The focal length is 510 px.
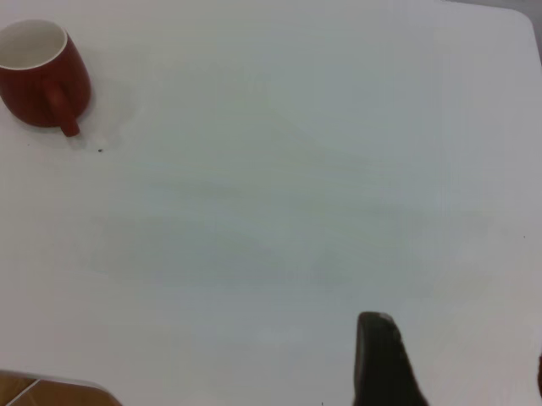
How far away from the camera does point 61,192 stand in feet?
1.74

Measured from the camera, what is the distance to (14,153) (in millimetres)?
553

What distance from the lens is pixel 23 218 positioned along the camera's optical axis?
1.685 ft

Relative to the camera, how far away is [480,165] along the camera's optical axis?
1.827ft

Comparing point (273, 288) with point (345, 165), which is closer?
point (273, 288)

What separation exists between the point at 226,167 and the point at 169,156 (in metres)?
0.06

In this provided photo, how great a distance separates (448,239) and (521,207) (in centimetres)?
8.9

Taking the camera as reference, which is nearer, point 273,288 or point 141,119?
point 273,288

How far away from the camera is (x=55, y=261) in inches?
19.34

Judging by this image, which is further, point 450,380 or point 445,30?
point 445,30

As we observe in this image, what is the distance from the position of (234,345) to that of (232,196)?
0.15 m

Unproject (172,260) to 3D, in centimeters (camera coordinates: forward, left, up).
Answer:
(49.4, 9.0, -5.1)

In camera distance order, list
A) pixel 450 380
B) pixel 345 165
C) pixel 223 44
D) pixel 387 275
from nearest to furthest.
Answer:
pixel 450 380
pixel 387 275
pixel 345 165
pixel 223 44

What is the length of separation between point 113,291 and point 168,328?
0.06 metres

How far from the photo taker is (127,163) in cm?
54.9

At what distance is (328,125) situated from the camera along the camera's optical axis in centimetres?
58.1

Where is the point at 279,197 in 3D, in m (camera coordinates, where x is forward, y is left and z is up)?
(0.532, -0.013, 0.010)

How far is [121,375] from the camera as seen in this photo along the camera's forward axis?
1.443 ft

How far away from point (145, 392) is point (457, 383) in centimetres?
26.4

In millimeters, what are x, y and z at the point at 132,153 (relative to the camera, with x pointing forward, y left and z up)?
(556, 144, 58)

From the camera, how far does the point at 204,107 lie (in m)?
0.59

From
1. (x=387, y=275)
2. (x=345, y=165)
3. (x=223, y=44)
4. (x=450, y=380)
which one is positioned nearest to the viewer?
(x=450, y=380)

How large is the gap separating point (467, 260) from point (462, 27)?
1.089 ft
